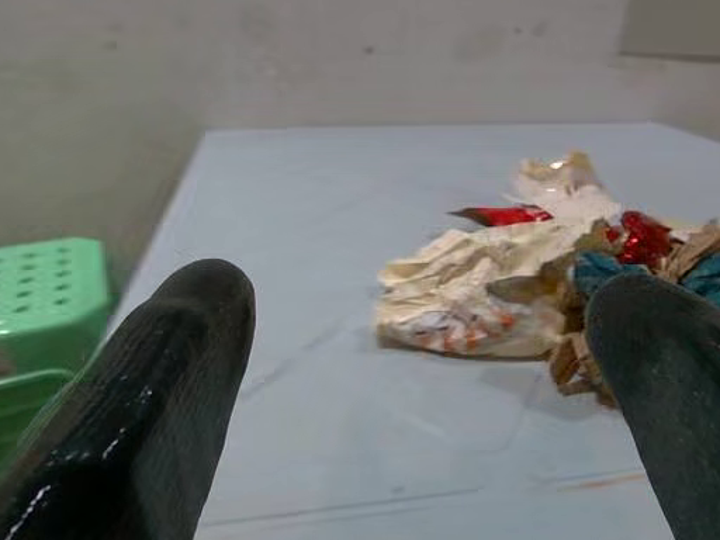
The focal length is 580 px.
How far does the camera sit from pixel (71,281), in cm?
70.4 centimetres

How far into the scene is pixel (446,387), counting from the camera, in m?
0.269 metres

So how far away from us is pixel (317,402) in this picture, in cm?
25.9 centimetres

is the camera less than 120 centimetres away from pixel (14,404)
Yes

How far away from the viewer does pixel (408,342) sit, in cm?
29.3 centimetres

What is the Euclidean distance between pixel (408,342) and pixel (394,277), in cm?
6.5 centimetres

